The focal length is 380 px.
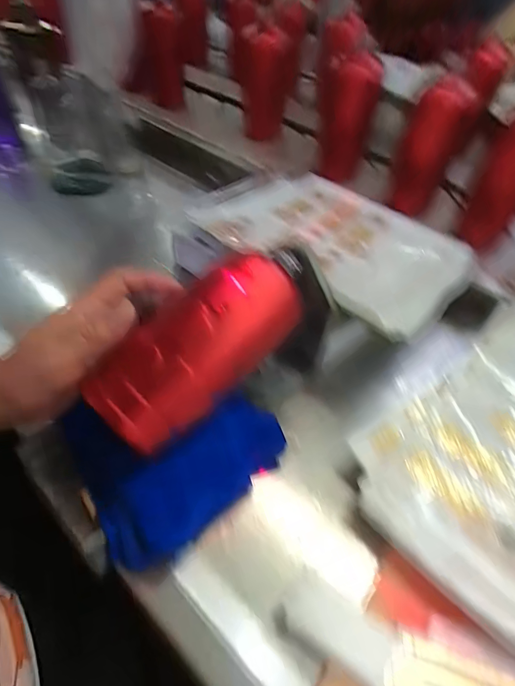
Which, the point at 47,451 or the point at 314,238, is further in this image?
the point at 314,238

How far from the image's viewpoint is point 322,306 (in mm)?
348

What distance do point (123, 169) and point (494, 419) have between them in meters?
0.65

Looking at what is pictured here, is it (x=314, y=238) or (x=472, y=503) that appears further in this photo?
(x=314, y=238)

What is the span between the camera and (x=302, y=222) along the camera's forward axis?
1.591 ft

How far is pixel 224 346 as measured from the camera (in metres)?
0.27

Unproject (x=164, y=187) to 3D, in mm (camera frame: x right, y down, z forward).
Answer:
(-156, -261, 647)

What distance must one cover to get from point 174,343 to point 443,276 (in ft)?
1.09

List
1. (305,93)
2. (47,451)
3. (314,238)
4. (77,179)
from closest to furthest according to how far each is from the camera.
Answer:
(47,451), (314,238), (77,179), (305,93)

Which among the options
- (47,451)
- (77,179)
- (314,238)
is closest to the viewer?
(47,451)

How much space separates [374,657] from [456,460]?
16.0 cm

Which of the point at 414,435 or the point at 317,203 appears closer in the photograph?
the point at 414,435

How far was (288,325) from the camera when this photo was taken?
0.29 metres

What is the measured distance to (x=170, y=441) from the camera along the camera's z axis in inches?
10.38

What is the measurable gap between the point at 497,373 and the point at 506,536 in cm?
16.6

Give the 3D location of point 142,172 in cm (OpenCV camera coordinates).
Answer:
(-19.7, -29.2, 65.7)

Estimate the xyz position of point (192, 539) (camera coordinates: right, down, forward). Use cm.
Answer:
(-4.7, 14.2, 27.8)

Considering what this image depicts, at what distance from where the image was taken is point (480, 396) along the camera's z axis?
37.1 cm

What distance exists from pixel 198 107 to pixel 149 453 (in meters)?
0.92

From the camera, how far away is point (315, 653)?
9.45 inches

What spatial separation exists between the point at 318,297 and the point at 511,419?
21.5cm

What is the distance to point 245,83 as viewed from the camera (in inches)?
31.37

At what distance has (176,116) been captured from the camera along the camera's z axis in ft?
2.85
